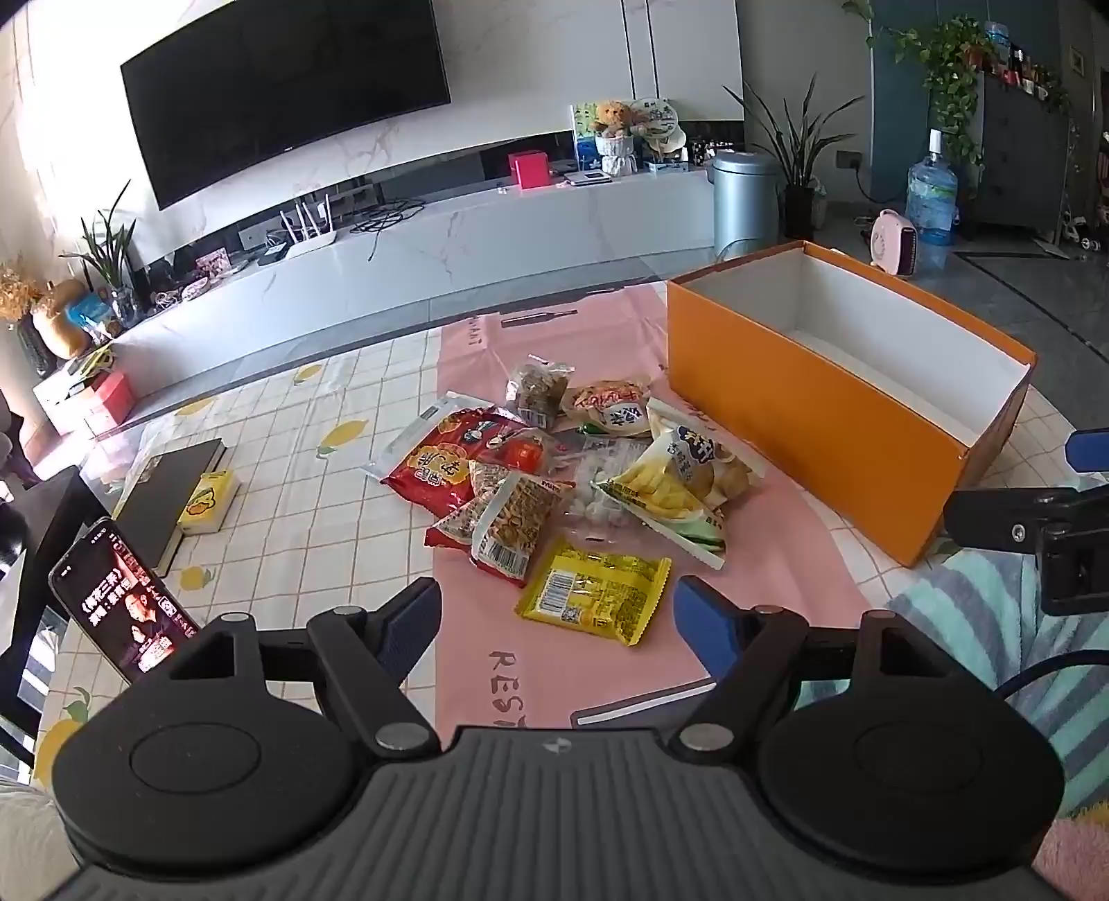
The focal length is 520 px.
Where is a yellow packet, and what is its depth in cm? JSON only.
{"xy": [597, 590], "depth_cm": 33.0}
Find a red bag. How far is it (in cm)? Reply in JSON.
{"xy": [451, 465], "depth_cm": 42.8}
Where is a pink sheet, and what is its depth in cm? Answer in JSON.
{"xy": [763, 583], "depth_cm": 32.8}
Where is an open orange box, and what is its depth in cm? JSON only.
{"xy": [818, 423], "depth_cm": 34.5}
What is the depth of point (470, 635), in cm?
33.2
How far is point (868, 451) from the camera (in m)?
0.310
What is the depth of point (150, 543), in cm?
41.8
